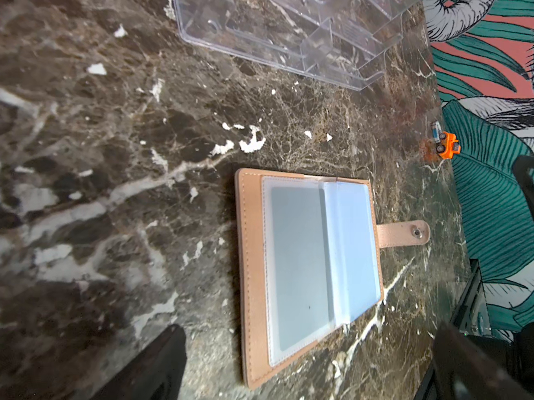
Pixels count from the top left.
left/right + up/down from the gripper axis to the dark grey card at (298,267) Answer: Left 0.6 cm / down 3.2 cm
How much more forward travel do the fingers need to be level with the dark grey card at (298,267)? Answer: Approx. 6.6 cm
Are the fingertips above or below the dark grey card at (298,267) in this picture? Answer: Below
